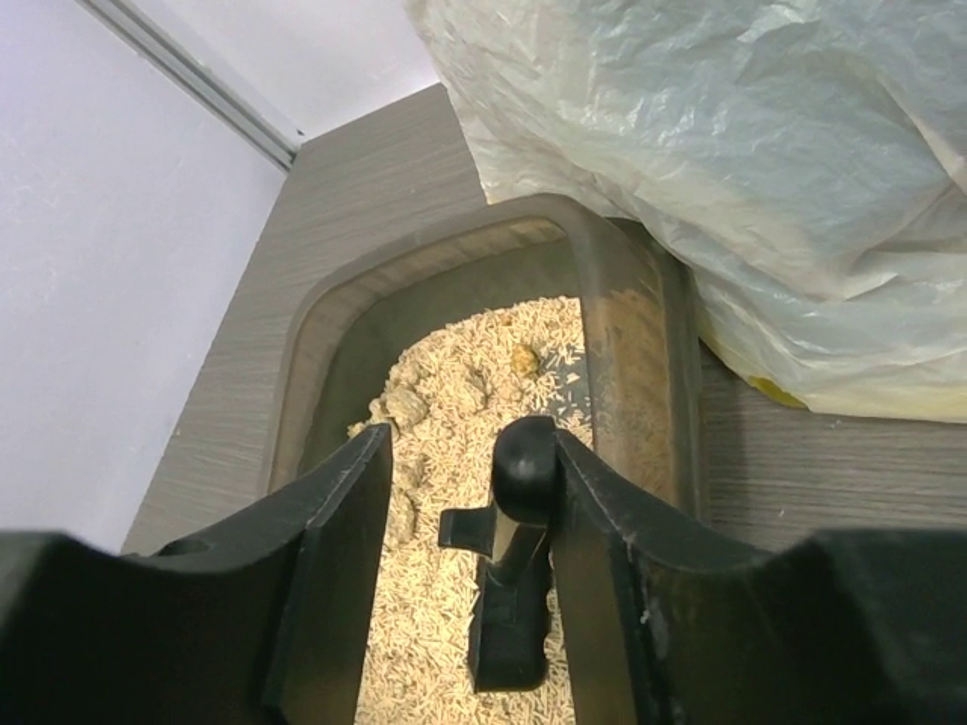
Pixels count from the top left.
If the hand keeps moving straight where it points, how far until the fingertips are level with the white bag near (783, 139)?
9 centimetres
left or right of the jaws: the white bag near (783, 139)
right
